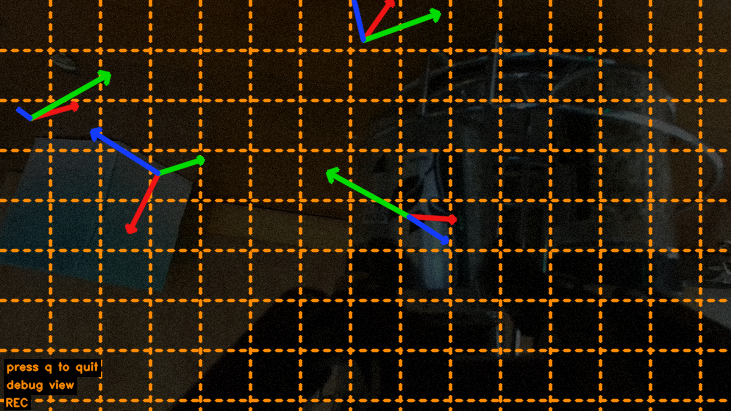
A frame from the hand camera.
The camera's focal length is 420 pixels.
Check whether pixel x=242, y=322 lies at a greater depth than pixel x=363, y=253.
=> yes
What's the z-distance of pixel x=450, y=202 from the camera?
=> about 15.1 centimetres
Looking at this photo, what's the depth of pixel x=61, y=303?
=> about 52.5 centimetres
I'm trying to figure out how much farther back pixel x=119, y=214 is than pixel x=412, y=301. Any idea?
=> about 26.4 centimetres
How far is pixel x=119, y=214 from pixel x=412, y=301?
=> about 37.0 centimetres
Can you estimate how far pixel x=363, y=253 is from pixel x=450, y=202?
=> about 4.3 centimetres
